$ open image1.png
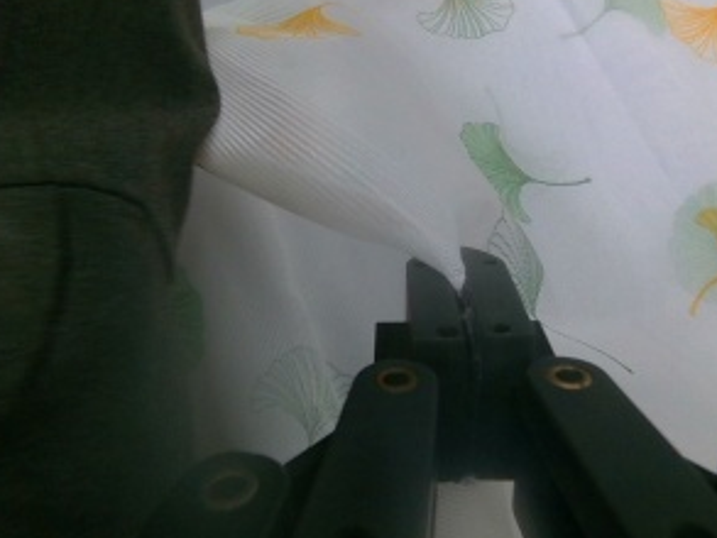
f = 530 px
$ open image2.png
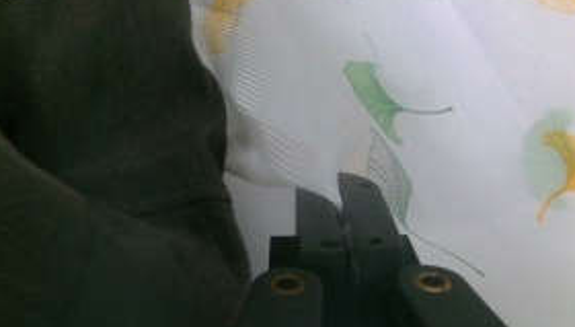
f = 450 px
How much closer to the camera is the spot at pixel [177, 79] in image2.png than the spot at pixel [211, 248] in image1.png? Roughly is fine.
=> 6 cm
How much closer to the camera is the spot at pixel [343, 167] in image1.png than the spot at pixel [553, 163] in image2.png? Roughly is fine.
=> 7 cm
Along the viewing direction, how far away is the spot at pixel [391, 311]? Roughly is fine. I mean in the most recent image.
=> About 7 cm
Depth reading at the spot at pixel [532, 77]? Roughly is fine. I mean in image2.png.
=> About 24 cm
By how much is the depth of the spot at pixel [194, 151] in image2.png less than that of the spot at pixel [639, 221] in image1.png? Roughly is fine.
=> 6 cm
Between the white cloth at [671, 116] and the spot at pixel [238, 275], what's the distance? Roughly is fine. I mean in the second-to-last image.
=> About 21 cm
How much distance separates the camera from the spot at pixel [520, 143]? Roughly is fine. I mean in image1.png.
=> About 23 cm
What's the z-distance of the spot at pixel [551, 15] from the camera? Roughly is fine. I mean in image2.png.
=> About 25 cm
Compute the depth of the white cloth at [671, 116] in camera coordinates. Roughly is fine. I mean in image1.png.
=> About 23 cm
